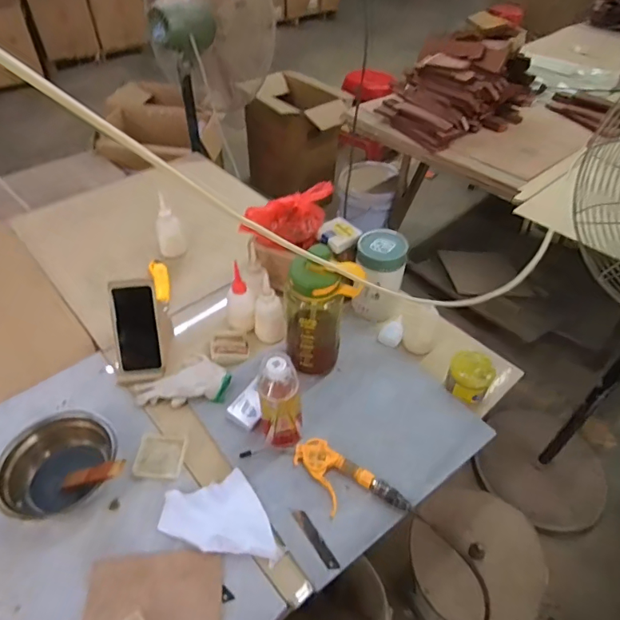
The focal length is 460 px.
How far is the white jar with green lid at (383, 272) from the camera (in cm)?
97.3
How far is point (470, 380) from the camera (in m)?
0.822
